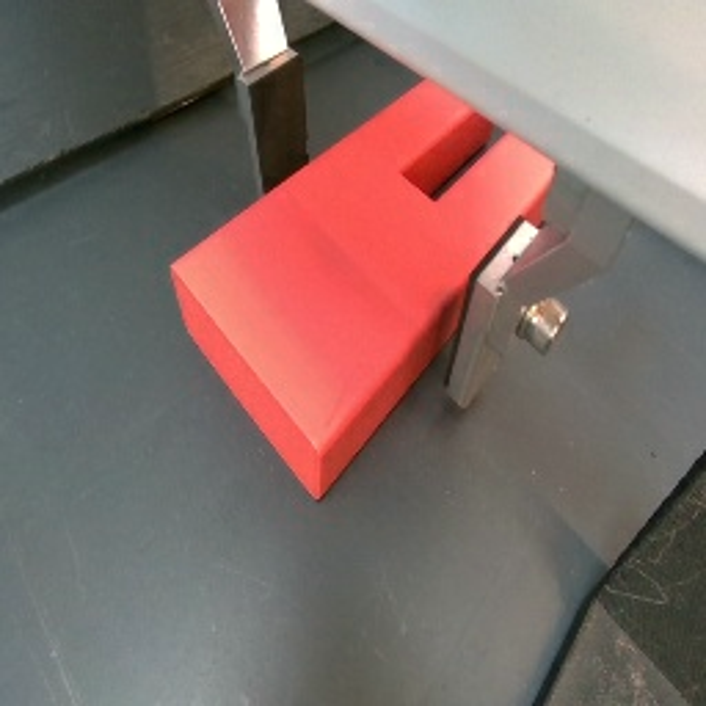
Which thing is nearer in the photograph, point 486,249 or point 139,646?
point 139,646

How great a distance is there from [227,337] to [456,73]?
0.072m

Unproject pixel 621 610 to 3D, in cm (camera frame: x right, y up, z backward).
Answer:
(6.7, -4.7, -10.4)

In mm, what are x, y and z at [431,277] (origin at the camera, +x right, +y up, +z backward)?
(26, 17, -128)

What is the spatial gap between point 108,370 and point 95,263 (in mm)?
38

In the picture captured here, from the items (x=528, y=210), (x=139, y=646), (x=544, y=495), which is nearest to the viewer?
(x=139, y=646)

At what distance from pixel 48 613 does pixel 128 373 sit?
2.08 inches

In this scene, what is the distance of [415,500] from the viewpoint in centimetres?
12.2

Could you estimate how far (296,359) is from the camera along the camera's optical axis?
11.2cm

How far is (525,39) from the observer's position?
62 mm

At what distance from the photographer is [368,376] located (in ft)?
0.363

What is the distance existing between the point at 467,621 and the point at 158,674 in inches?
2.97

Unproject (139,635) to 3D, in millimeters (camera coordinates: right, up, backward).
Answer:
(-49, -51, -102)

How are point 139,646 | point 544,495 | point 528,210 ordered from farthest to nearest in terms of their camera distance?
point 528,210 > point 544,495 > point 139,646

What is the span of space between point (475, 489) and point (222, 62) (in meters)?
0.176

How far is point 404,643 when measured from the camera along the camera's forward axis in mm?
106

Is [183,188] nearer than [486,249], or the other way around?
[486,249]

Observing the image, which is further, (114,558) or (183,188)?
(183,188)

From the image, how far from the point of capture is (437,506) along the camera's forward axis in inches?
4.81

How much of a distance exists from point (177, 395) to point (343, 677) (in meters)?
0.076

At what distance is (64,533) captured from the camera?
0.367 ft

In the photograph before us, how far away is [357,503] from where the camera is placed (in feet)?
0.397

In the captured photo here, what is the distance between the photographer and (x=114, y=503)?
0.381ft
